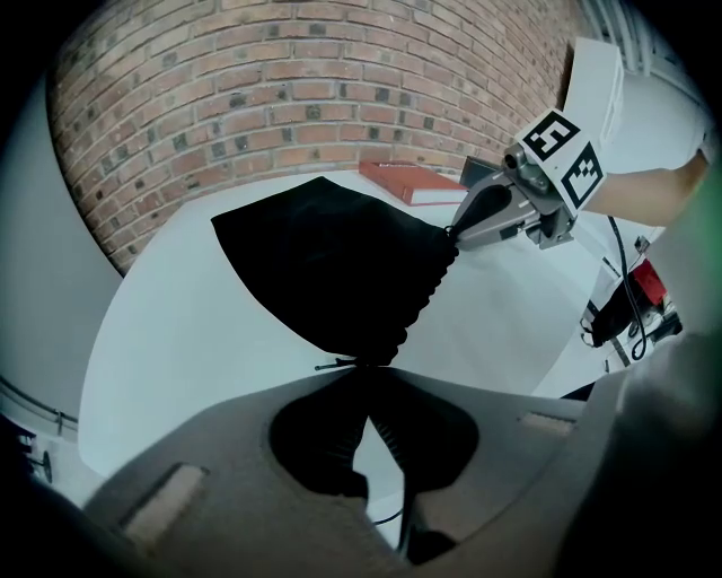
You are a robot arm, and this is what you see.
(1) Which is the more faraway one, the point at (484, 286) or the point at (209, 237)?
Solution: Probably the point at (209, 237).
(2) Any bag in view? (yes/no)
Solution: yes
